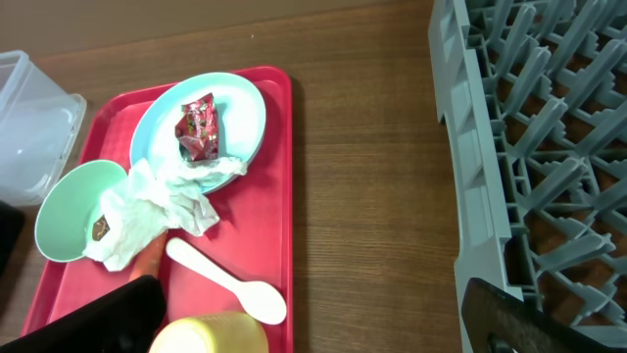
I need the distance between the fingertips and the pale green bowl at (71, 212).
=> Around 406 mm.
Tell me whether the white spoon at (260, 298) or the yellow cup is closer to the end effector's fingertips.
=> The yellow cup.
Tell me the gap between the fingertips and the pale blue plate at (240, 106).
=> Around 352 mm.
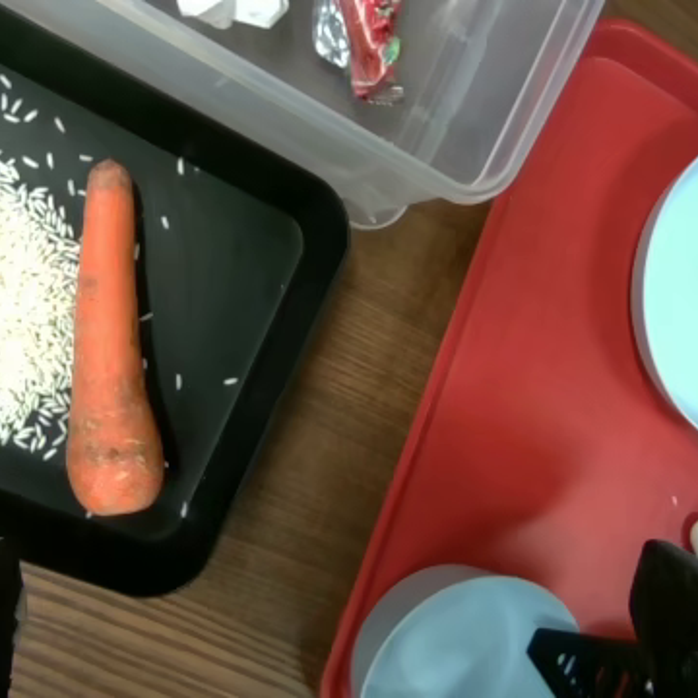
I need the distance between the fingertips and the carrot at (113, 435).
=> Around 174 mm.
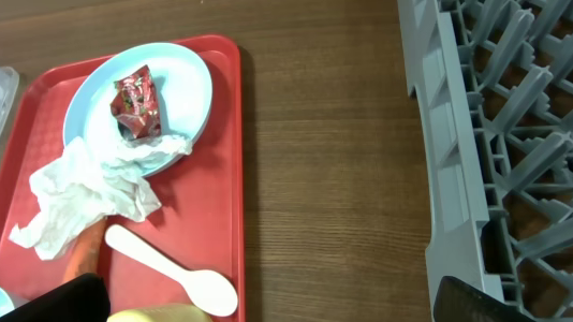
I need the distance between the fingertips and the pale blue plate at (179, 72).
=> Around 366 mm.
